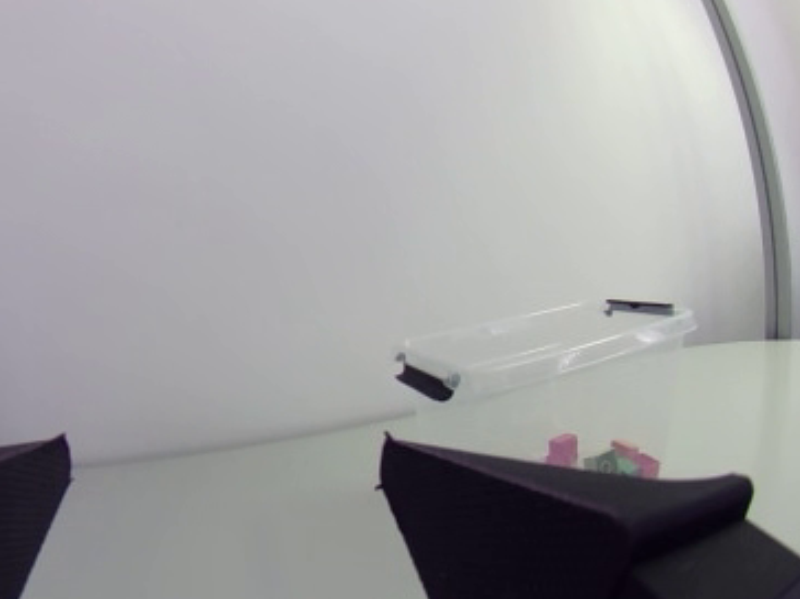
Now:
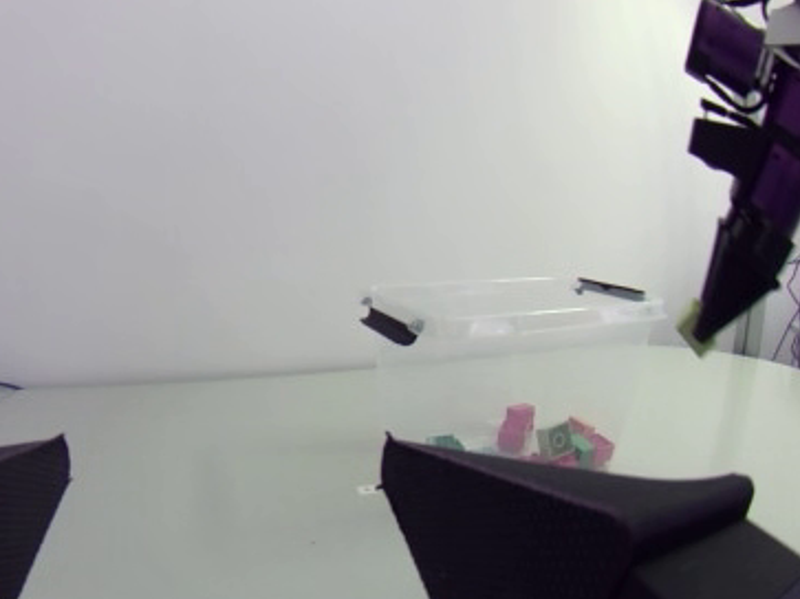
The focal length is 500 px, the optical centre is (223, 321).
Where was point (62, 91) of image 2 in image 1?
[78, 170]
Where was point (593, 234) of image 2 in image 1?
[615, 250]
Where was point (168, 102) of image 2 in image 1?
[183, 172]
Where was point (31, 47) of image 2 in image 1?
[43, 128]
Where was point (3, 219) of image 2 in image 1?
[31, 301]
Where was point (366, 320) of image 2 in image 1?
[402, 377]
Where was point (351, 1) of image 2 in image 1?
[350, 50]
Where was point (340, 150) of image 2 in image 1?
[358, 203]
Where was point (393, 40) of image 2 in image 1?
[396, 85]
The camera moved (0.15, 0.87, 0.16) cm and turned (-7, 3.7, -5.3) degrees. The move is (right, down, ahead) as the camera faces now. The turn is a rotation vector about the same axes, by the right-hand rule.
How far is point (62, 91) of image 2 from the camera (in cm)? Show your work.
Same point in image 1: (78, 170)
Lens distortion: too large to triangulate
Depth ≈ 71.0 cm
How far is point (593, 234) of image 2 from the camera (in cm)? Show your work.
Same point in image 1: (615, 250)
Lens distortion: too large to triangulate
Depth ≈ 78.5 cm
